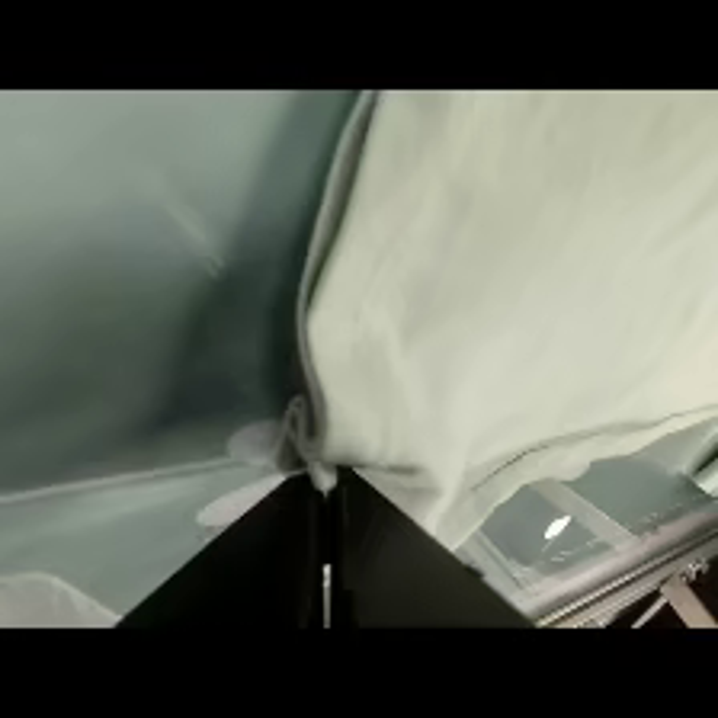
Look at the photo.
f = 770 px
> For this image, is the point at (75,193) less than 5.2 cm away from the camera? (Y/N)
N
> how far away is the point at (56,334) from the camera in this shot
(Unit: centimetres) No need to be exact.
12
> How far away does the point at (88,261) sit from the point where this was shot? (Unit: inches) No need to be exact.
4
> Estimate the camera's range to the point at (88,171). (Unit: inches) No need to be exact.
4
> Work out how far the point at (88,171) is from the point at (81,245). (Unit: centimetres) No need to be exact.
1
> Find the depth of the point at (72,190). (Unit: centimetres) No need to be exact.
10
